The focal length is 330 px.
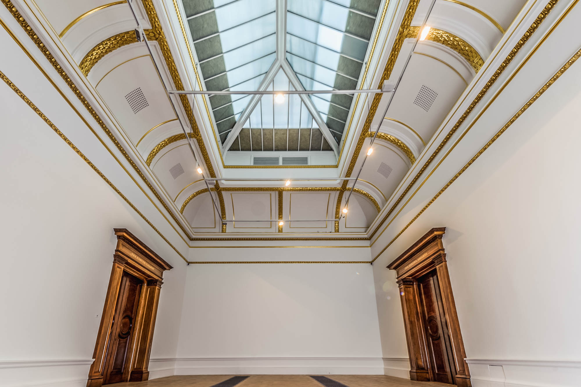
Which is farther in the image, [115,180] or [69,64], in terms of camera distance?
[115,180]

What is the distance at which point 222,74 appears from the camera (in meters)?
7.66

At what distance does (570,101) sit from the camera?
3.43 m

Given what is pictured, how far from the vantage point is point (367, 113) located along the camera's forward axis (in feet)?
23.0

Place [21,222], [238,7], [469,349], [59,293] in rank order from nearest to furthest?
[21,222] < [59,293] < [469,349] < [238,7]

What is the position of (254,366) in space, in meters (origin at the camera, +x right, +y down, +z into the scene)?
(-1.02, 4.89, 9.32)

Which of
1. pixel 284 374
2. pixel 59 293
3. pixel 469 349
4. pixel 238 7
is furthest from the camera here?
pixel 284 374

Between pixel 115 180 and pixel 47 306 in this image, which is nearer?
pixel 47 306

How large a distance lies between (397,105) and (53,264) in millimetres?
6519

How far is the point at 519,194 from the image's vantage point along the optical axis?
4172 mm

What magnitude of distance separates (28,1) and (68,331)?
13.8ft

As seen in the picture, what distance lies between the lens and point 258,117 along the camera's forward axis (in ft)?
31.0

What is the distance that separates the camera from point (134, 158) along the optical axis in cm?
650

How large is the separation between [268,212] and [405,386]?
6.49 meters

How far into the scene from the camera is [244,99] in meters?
8.94

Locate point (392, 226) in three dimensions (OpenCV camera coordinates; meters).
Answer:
(2.75, 0.89, 8.90)

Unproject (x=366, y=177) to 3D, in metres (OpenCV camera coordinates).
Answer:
(2.22, -0.47, 9.65)

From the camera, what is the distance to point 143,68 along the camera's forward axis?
19.0 ft

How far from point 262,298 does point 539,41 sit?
346 inches

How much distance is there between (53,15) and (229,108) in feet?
16.3

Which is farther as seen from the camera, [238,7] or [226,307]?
[226,307]

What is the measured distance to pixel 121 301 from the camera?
7.06 m

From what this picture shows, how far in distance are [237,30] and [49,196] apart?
190 inches
